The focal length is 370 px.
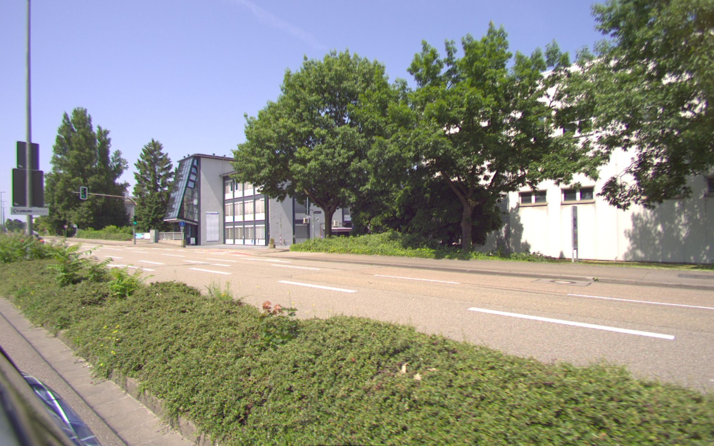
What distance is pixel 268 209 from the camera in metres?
50.0

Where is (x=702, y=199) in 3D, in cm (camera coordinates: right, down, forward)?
(1988, -126, 2103)

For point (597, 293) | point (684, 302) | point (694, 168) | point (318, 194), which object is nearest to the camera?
point (684, 302)

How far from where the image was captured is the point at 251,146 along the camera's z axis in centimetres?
2957

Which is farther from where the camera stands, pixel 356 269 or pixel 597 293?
pixel 356 269

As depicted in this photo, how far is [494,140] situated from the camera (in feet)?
56.1

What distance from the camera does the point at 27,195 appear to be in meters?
12.5

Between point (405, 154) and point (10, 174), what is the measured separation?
15458 mm

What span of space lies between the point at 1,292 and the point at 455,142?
56.6 ft

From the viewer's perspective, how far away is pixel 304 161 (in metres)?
32.2

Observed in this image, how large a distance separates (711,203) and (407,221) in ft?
58.0

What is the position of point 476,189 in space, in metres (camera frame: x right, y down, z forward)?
(7.79, -1.95, 23.13)

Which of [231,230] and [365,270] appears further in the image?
[231,230]

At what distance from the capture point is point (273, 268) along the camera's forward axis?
51.2 feet

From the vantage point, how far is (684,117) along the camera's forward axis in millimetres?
13047

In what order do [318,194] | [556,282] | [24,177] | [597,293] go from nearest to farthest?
1. [597,293]
2. [556,282]
3. [24,177]
4. [318,194]

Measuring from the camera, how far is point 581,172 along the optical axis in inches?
594

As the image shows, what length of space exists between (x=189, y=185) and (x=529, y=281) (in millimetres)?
60609

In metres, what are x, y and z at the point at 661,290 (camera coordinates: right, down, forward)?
(8.18, 1.76, 9.81)

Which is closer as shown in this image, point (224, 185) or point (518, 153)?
point (518, 153)

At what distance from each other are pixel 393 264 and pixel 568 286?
7.58 m

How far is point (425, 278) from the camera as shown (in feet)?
39.7

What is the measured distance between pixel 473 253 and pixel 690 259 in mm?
13791
